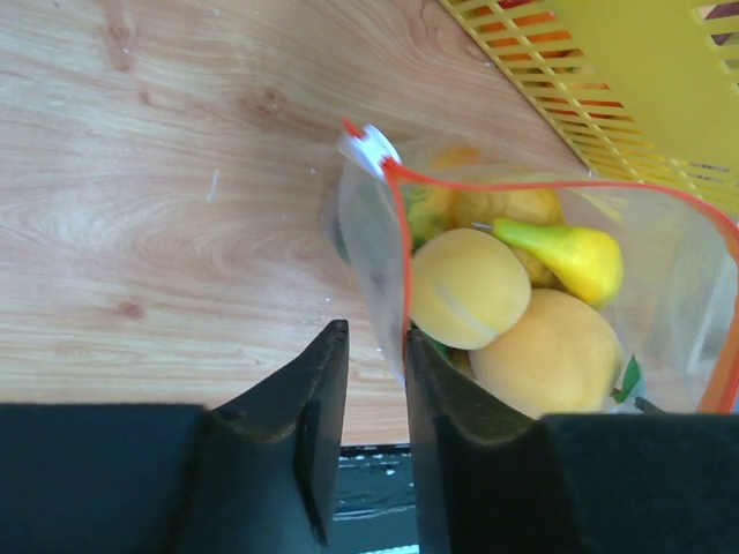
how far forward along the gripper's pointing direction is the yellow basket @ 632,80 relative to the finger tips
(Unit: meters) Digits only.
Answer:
0.175
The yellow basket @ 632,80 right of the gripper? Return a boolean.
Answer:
True
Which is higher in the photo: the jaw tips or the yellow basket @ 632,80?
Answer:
The yellow basket @ 632,80
